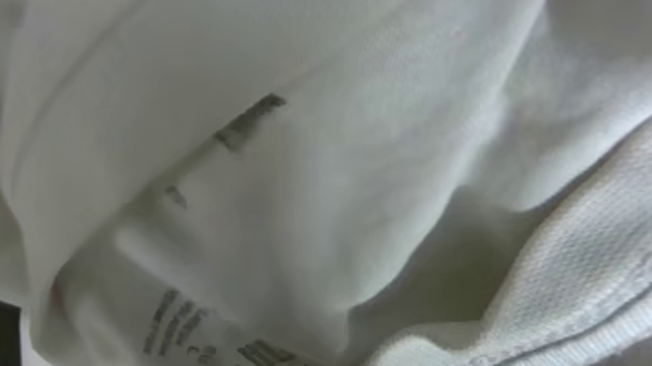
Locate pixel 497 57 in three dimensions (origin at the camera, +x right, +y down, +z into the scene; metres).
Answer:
(0.018, -0.013, 0.068)

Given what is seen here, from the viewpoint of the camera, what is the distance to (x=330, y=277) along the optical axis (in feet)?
0.258

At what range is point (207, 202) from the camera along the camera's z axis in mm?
74

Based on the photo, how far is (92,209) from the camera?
71 mm

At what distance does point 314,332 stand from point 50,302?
4.0 centimetres

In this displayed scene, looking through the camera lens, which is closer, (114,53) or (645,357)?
(114,53)

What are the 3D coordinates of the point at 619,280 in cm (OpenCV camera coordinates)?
(3.5, 1.2, 7.7)

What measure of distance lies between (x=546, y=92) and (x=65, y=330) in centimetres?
7.6

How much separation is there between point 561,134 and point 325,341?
41 millimetres

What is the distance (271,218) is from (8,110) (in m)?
0.034

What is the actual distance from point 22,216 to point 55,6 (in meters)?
0.028

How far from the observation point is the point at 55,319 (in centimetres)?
8.8

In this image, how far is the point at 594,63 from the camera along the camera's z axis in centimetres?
7.3

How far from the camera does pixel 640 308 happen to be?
0.078 metres

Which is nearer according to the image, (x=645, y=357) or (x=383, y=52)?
(x=383, y=52)

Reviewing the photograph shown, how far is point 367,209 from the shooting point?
0.244 ft

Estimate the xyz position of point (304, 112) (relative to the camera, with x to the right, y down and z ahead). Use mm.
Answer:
(-3, -8, 68)

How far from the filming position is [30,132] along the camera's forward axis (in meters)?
0.066

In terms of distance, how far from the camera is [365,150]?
0.071 metres

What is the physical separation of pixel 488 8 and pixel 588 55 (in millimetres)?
14
